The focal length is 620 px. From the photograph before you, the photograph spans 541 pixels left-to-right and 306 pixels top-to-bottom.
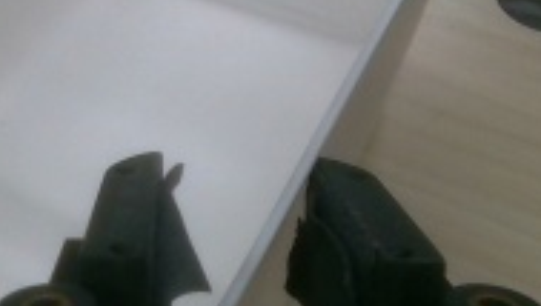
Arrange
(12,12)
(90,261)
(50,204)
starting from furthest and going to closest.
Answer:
(12,12), (50,204), (90,261)

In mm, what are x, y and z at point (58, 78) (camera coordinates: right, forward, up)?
(-101, 288, 36)

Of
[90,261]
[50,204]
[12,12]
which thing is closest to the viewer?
[90,261]

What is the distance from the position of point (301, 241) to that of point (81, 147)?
0.194 meters

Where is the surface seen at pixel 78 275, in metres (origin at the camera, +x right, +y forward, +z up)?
(-0.023, 0.071, -0.015)

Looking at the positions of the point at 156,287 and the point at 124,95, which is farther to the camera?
the point at 124,95

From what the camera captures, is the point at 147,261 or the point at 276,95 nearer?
the point at 147,261

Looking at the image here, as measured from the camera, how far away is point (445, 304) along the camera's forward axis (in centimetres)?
7.2

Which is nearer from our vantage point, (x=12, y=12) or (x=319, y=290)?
(x=319, y=290)

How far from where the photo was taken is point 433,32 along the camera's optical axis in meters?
0.331

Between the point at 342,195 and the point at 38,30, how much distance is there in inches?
9.87

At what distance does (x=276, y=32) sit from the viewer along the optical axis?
31.7cm

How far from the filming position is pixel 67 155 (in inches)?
10.43

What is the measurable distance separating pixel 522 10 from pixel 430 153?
5.09 inches

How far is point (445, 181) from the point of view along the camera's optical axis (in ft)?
0.922

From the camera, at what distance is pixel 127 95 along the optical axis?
28.6 cm

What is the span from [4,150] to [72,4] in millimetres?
91

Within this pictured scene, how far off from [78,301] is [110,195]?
2.3 centimetres

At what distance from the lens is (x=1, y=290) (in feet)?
0.751

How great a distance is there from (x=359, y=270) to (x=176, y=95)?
222 millimetres

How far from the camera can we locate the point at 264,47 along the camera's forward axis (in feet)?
1.021

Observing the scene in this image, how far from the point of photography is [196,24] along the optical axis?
0.315m

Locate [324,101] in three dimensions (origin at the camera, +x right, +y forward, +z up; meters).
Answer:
(0.024, 0.297, 0.024)
